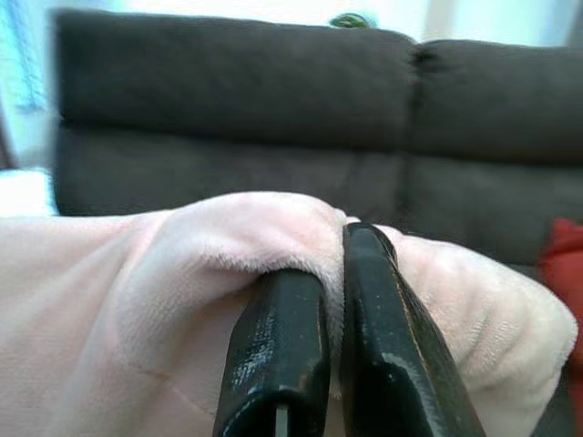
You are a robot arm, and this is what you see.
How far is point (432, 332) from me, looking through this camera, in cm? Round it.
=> 6 cm
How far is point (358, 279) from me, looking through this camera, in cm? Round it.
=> 7 cm
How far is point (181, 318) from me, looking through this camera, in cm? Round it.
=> 7 cm
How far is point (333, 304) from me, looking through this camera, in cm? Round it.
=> 7 cm
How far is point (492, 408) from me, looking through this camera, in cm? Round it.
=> 9 cm
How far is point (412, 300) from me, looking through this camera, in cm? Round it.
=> 6 cm
